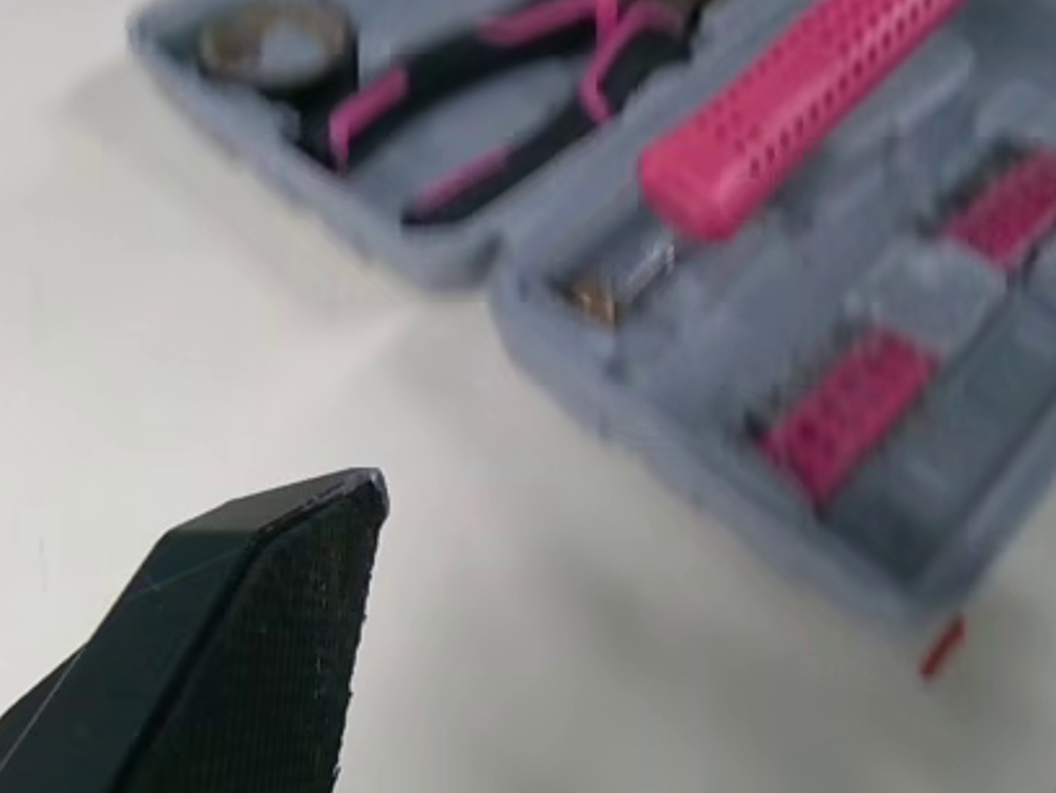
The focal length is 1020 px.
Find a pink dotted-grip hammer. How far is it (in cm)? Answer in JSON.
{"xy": [716, 169], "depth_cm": 19.9}
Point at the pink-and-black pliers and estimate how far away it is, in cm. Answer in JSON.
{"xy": [628, 27], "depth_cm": 27.9}
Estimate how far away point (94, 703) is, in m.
0.06
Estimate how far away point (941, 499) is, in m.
0.22
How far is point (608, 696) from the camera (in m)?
0.20
